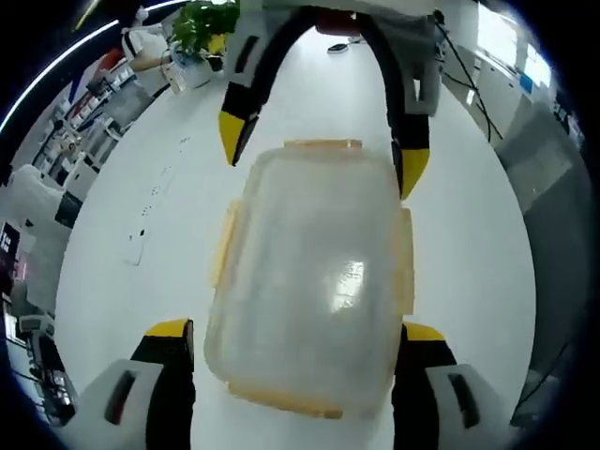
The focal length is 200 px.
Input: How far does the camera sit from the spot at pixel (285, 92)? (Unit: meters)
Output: Looks like 0.333 m.
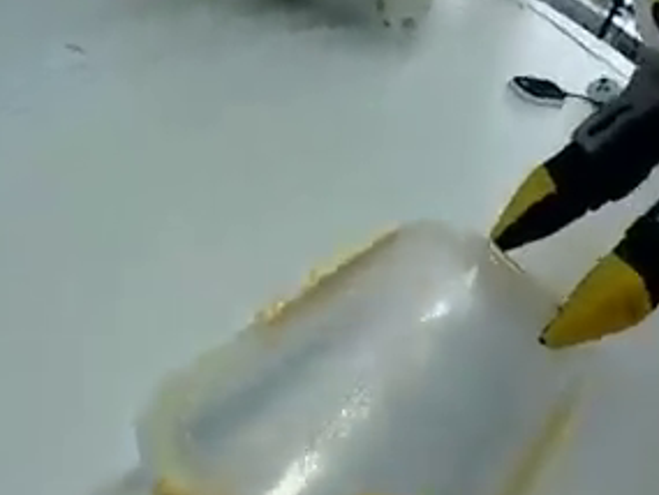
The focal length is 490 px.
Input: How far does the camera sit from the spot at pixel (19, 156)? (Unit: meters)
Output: Looks like 0.282 m.
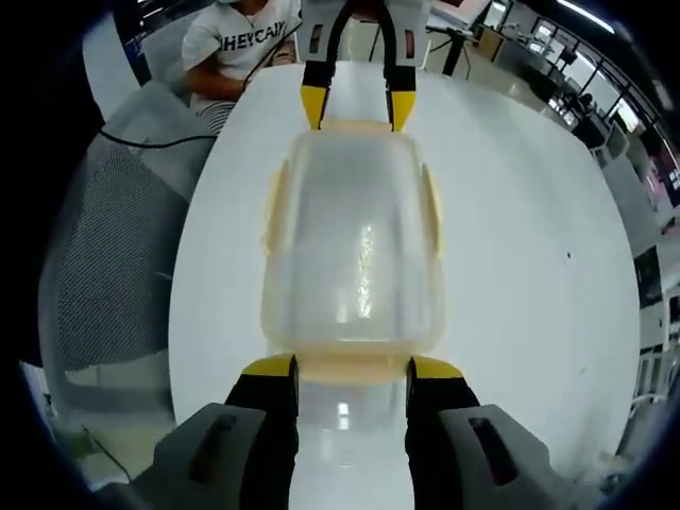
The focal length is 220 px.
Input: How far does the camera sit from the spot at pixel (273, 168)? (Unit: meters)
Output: Looks like 0.263 m.
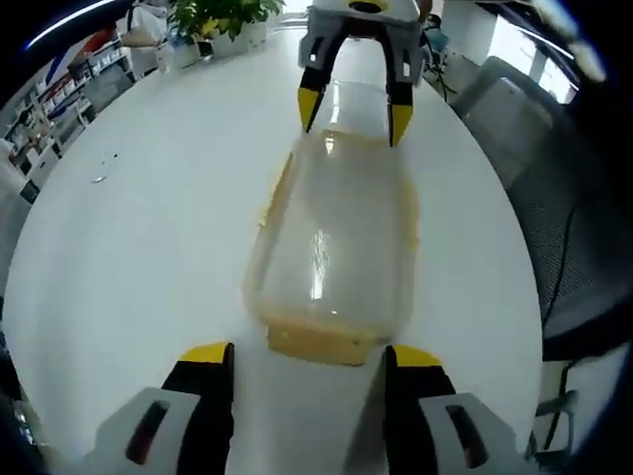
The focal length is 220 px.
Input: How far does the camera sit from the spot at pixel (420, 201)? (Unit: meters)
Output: Looks like 0.181 m.
